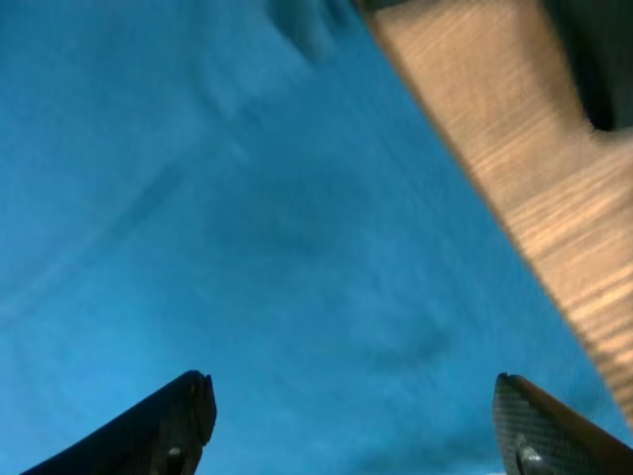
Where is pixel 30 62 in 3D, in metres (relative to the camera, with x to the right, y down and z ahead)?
(-0.138, -0.085, 0.219)

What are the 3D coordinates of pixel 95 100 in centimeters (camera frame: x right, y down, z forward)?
(-10.5, -6.5, 21.2)

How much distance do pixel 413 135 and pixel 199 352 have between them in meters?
0.169

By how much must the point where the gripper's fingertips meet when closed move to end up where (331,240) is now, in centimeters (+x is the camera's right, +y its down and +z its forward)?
(-0.1, -3.3, 9.6)

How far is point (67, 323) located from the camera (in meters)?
0.282

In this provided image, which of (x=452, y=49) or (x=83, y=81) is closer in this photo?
(x=452, y=49)

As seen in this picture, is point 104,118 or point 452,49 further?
point 104,118

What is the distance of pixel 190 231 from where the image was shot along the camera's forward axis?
219 mm

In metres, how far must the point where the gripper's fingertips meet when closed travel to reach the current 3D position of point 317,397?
0.141

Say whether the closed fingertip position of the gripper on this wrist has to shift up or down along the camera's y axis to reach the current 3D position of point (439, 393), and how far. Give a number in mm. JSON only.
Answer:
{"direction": "down", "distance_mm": 39}

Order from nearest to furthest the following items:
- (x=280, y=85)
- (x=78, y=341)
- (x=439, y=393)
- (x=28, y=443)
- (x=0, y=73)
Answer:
(x=280, y=85)
(x=439, y=393)
(x=0, y=73)
(x=78, y=341)
(x=28, y=443)

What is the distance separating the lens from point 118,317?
262 mm

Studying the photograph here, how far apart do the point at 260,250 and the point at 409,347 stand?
0.274ft

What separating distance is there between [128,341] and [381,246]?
0.570 ft

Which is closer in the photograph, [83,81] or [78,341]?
[83,81]

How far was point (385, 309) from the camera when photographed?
0.631ft

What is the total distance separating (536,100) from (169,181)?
164 mm

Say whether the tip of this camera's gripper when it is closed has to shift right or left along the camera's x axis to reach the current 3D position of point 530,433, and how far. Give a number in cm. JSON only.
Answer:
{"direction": "right", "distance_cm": 3.1}

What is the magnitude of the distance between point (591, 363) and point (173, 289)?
204 mm

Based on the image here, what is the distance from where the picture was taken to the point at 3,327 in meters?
0.310

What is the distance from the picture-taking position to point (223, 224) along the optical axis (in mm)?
209

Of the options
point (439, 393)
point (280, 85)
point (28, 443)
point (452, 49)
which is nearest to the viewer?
point (452, 49)

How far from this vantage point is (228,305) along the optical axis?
0.743ft

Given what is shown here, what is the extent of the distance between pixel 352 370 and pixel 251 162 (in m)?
0.111

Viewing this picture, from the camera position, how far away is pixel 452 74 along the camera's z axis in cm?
14.9

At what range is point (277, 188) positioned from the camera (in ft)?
0.628

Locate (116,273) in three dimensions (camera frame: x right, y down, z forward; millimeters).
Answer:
(-111, 20, 249)
